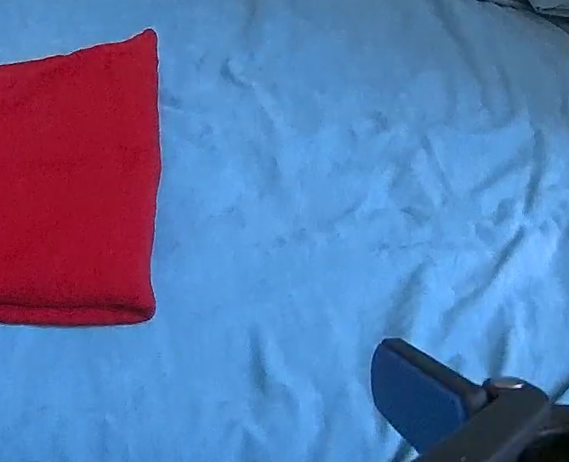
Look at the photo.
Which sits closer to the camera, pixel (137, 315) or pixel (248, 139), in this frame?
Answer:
pixel (137, 315)
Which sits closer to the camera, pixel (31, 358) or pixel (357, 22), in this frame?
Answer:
pixel (31, 358)
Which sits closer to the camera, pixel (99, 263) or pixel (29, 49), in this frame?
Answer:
pixel (99, 263)
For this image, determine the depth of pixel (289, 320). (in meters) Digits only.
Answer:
0.382
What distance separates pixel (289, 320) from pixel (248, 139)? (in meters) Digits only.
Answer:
0.175
